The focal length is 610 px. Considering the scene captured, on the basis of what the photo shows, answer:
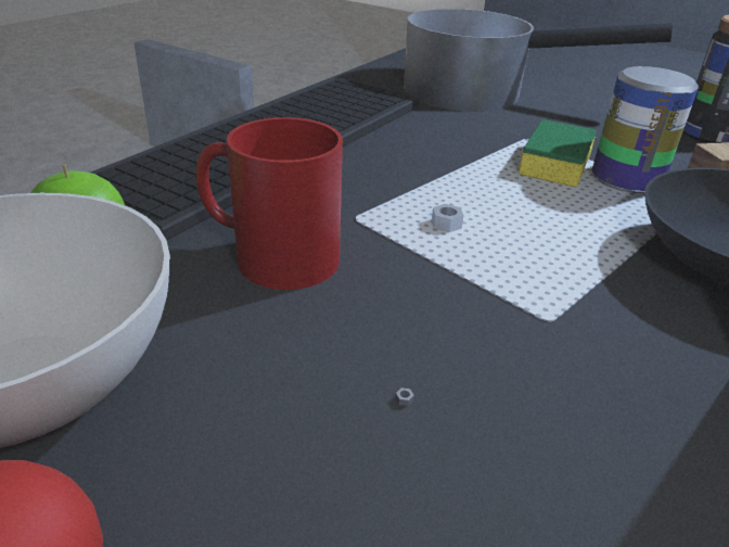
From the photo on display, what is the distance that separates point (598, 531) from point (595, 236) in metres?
0.307

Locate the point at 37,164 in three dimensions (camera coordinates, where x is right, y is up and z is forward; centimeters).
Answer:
(-133.8, 44.6, 251.4)

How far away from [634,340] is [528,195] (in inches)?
8.63

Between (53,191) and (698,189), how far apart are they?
0.553 meters

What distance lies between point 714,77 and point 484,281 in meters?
0.461

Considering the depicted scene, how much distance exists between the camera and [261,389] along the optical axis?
381 mm

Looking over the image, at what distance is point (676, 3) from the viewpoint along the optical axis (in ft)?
3.694

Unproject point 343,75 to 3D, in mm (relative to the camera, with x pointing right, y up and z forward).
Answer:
(-32, 298, 921)

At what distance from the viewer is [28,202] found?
1.340 ft

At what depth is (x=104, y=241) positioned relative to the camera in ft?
1.359

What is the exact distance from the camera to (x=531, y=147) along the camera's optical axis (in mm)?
637

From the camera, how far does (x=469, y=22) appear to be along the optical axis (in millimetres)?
905

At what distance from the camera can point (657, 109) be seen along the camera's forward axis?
57.6 centimetres

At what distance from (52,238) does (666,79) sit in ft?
1.817

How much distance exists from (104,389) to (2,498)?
9.2 cm

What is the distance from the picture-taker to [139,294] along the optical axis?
0.398 metres

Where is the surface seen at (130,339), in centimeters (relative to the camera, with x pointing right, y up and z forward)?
(-11.8, -3.3, 31.1)

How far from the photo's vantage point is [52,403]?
289mm
